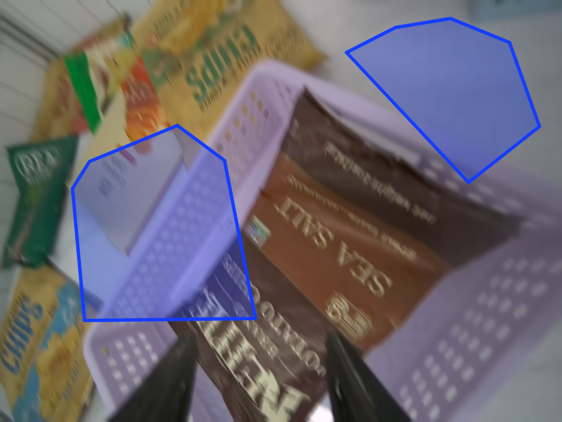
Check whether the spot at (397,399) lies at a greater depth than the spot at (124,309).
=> no
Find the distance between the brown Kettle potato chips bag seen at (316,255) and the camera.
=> 21.0 centimeters
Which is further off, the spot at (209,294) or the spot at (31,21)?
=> the spot at (31,21)
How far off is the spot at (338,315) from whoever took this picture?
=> 20.0 centimeters
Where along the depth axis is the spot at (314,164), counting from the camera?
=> 19.9 centimeters
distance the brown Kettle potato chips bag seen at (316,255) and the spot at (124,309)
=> 22.7 centimeters
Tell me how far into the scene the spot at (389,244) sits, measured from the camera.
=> 19.2 centimeters
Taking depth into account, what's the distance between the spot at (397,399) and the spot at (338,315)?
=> 6.8 centimeters
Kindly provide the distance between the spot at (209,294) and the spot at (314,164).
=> 16.4 centimeters
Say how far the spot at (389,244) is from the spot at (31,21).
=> 79.3 centimeters
